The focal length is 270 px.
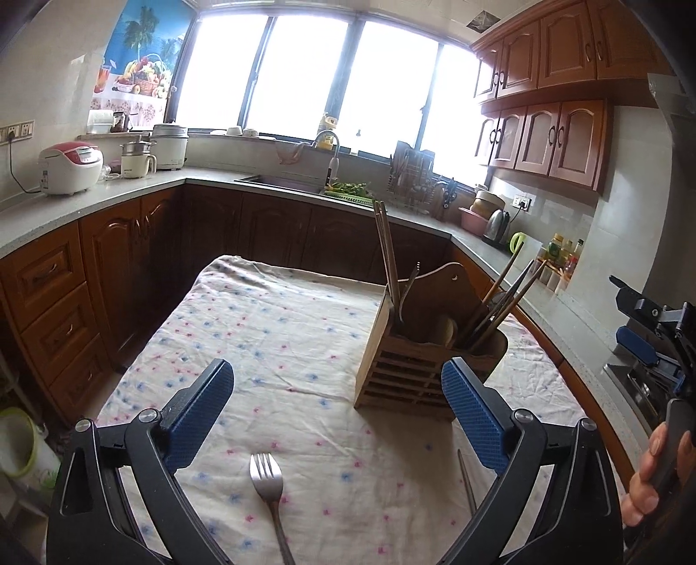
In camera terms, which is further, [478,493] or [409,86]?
[409,86]

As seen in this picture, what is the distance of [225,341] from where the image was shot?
349 millimetres

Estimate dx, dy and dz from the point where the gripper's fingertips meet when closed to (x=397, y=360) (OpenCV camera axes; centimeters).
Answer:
(6.6, 4.3, 13.6)

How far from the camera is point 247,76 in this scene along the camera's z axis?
1521mm

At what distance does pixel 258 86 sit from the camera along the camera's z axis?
1583 millimetres

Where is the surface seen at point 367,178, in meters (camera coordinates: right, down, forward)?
(0.218, -0.704, 1.664)

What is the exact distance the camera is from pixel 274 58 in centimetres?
146.9

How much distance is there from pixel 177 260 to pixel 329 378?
1376 mm

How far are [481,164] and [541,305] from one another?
1256 millimetres

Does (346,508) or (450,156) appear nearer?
(346,508)

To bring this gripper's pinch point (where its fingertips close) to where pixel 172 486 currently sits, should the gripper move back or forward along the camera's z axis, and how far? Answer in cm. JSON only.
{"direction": "back", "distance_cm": 9.1}

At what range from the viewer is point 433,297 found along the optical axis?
0.30 metres

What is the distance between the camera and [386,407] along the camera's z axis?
0.991ft

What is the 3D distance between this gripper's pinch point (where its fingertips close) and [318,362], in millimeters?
242

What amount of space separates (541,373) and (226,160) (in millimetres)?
2039

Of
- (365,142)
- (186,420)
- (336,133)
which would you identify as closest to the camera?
(186,420)

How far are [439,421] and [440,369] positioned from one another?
9.8cm

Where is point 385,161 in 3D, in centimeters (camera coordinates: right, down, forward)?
(34.8, -85.8, 169.4)

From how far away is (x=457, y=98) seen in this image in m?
1.55

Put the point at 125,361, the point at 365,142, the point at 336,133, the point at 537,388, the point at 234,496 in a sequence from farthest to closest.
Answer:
the point at 365,142
the point at 336,133
the point at 125,361
the point at 537,388
the point at 234,496

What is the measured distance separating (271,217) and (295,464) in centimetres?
121.1

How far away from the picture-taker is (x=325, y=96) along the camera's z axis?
5.330 feet

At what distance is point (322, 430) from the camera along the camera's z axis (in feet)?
0.86

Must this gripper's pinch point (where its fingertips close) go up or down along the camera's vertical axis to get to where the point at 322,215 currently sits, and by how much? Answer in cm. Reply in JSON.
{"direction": "up", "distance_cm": 37.3}

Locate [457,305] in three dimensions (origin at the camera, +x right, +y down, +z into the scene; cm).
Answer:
(14.6, 2.4, 29.5)

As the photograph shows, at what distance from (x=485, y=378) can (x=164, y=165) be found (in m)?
1.83

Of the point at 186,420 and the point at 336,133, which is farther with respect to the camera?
the point at 336,133
